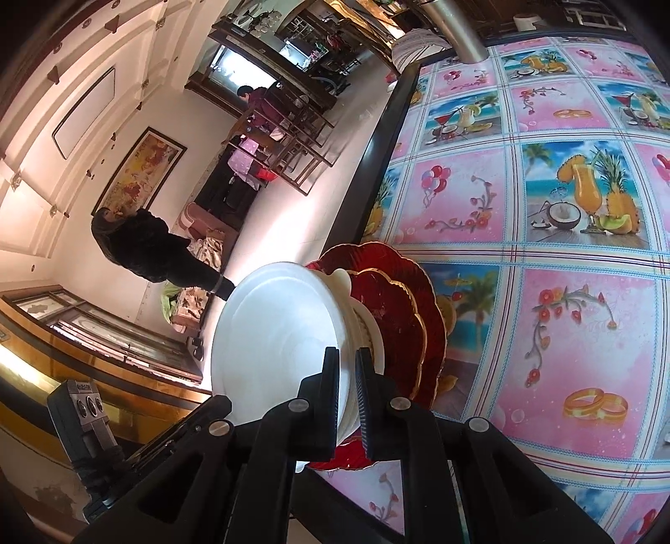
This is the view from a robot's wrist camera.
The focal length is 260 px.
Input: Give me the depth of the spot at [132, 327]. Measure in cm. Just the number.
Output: 292.7
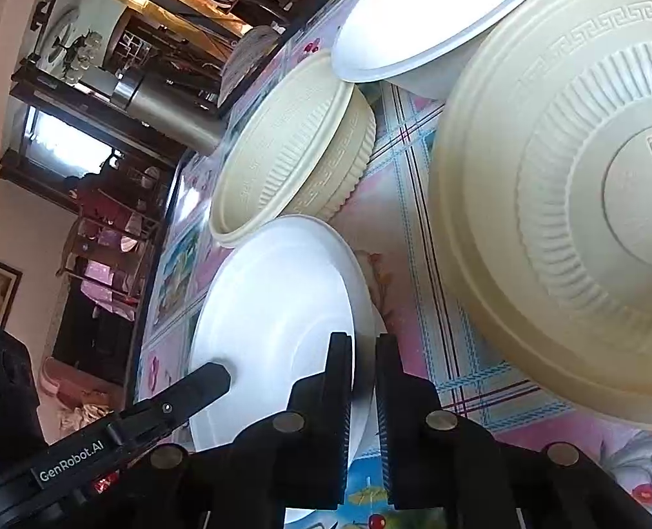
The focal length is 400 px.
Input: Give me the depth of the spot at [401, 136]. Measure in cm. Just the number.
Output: 22.1
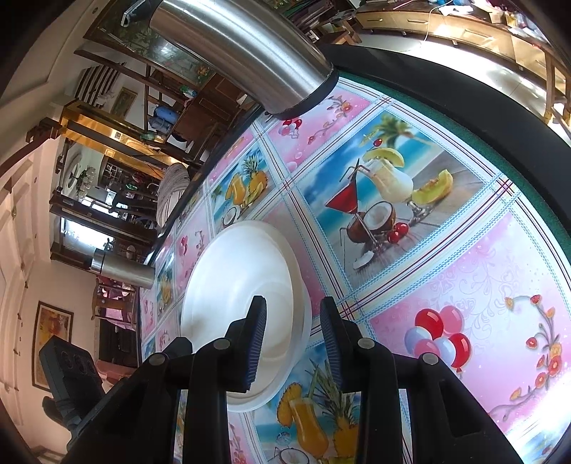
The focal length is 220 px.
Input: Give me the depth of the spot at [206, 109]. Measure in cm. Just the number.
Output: 221.6
